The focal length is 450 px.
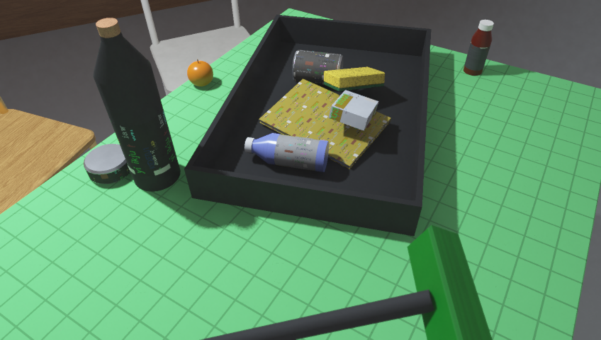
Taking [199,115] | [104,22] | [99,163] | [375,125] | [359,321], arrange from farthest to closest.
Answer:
[199,115], [375,125], [99,163], [104,22], [359,321]

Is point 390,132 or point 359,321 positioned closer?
point 359,321

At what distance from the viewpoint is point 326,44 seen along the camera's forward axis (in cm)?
119.9

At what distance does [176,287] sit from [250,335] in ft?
1.472

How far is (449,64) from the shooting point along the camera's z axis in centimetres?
113.8

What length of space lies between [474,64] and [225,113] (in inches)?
24.24

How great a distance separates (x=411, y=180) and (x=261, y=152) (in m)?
0.288

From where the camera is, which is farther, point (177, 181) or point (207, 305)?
point (177, 181)

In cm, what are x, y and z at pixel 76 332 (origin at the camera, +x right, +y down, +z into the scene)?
(-31.9, 23.2, 63.7)

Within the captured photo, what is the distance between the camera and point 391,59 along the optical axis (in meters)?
1.153

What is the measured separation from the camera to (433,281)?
0.829 ft

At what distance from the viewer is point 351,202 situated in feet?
2.393

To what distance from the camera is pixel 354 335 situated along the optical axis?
629 millimetres

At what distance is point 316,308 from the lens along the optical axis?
65.9cm

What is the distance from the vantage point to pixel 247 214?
78.9cm

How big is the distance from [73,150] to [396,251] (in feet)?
3.908

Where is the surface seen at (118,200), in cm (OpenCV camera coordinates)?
(-33.3, 5.6, 81.7)
